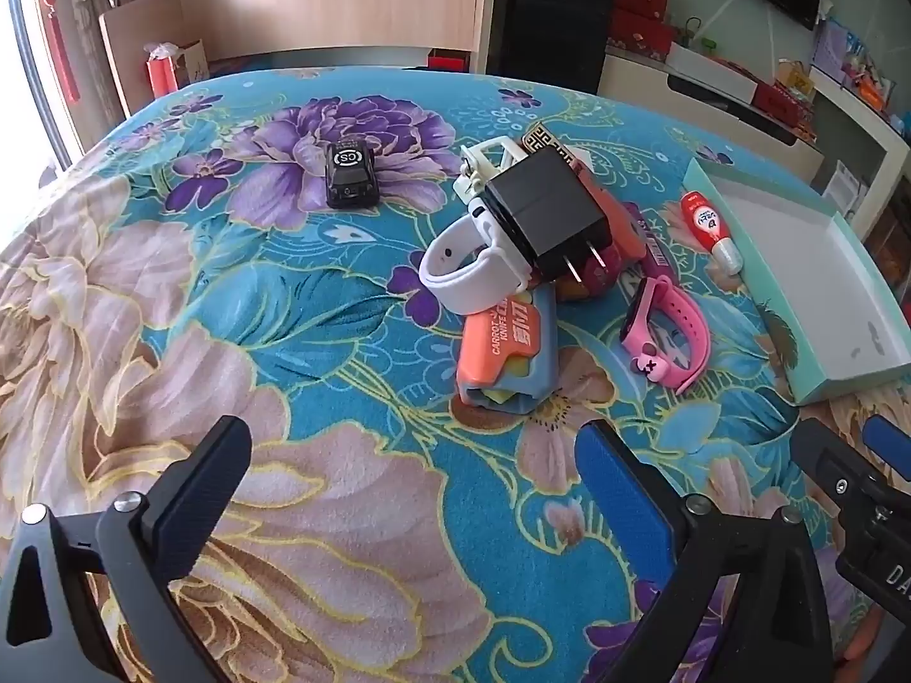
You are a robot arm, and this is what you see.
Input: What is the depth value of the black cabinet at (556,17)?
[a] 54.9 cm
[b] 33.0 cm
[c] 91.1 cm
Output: c
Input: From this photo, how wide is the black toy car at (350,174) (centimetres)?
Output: 3.0 cm
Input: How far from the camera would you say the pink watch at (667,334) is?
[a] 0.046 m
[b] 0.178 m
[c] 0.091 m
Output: b
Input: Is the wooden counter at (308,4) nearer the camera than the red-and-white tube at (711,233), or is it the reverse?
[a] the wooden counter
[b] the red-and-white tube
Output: b
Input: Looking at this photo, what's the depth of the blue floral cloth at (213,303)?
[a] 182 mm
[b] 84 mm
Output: a
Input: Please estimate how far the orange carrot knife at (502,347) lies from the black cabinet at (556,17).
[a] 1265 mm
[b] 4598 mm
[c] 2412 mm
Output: a
